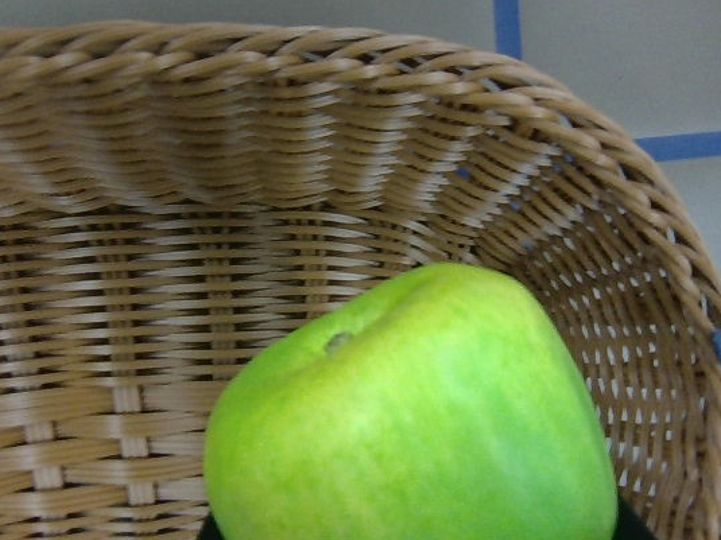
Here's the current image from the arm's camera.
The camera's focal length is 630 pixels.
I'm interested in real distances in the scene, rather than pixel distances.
the point at (185, 372) distance from the point at (50, 400)	5 cm.
d(the point at (347, 317), the point at (681, 290))	11 cm.
distance camera to the point at (185, 372)	22 cm.
the point at (681, 290) observed depth	19 cm.
camera range to the point at (105, 69)	16 cm.
the point at (233, 216) to the point at (105, 69) straight line	7 cm.
the point at (233, 216) distance to camera	23 cm.
